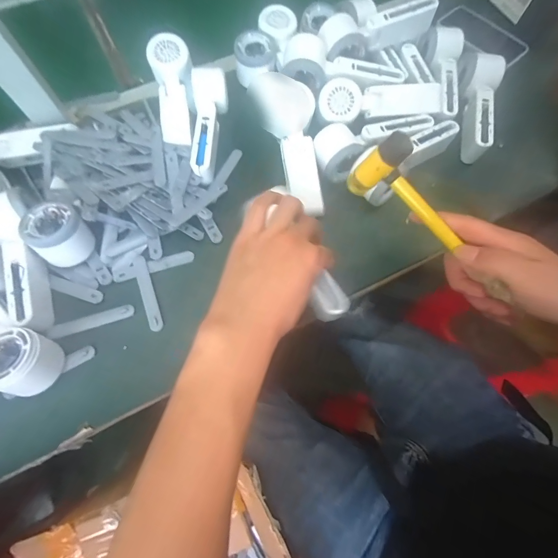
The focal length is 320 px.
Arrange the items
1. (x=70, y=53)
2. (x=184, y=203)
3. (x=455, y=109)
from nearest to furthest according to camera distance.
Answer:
(x=184, y=203) < (x=455, y=109) < (x=70, y=53)

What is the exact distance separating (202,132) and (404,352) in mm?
460

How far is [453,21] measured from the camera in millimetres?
553

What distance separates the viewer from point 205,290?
0.409 metres

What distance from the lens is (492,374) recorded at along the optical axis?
0.851m

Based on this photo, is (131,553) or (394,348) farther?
(394,348)

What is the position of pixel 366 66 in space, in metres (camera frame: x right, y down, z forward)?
(0.117, -0.285, 0.430)

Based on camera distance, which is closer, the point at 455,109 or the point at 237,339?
the point at 237,339

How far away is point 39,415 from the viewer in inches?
12.57

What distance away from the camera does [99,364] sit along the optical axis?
34.4cm

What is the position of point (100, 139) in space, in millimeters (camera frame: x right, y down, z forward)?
(-232, -181, 418)

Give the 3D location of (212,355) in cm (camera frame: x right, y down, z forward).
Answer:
(-4.5, 5.2, 21.5)

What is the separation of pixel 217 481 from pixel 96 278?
27.4 centimetres

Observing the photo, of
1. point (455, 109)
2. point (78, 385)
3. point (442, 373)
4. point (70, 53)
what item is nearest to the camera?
point (78, 385)

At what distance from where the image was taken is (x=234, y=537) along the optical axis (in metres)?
0.481

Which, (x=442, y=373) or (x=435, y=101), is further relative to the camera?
(x=442, y=373)

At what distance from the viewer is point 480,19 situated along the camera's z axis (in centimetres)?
54.9

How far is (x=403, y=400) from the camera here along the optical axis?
1.660 feet

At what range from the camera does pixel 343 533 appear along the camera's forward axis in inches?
15.32

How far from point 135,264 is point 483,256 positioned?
360 millimetres

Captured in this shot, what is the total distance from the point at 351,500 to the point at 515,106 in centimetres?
62.1

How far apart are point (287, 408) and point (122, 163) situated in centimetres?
42.2

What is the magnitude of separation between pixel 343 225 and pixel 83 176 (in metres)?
0.324
